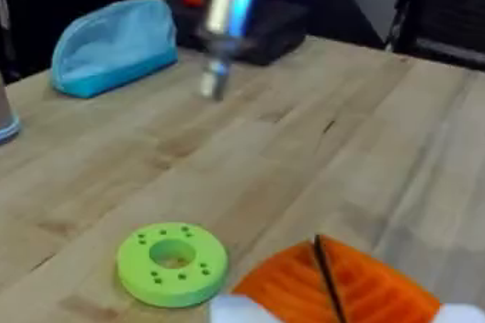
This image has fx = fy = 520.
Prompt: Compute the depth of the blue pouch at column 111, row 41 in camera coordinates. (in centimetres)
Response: 71.3 centimetres.

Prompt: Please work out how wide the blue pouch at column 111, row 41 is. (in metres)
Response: 0.099 metres.

